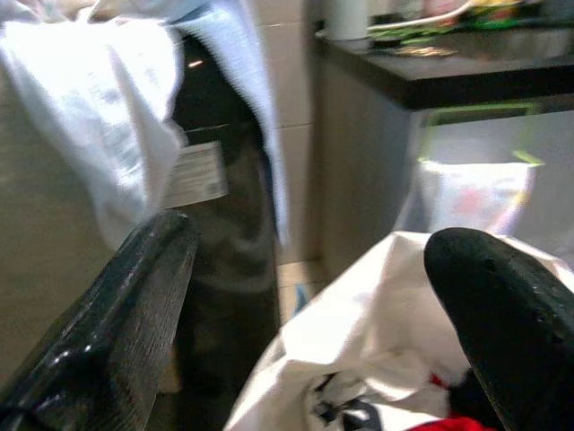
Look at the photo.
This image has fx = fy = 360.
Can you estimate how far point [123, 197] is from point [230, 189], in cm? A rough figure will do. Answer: About 10 cm
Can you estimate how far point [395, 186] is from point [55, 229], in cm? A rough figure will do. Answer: About 49 cm
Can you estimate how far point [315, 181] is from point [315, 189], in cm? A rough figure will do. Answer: About 3 cm
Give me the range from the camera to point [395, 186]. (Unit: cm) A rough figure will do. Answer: About 60 cm
